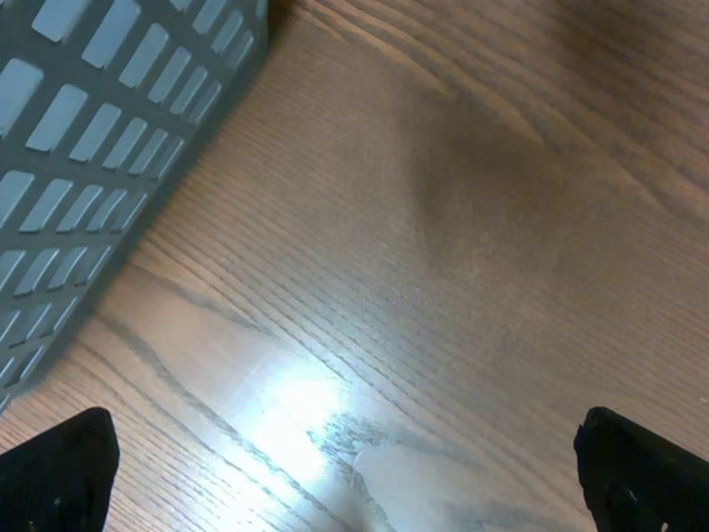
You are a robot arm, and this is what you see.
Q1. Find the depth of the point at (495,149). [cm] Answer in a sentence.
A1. The point at (495,149) sits 28.5 centimetres from the camera.

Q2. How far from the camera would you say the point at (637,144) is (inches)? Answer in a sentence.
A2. The z-distance from the camera to the point at (637,144) is 10.9 inches.

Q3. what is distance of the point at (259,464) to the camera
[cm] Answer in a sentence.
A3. The z-distance from the camera to the point at (259,464) is 30.2 centimetres.

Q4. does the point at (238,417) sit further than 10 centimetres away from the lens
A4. yes

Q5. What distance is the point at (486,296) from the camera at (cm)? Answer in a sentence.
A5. The point at (486,296) appears at a camera distance of 28.5 centimetres.

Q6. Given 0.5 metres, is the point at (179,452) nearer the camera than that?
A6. yes

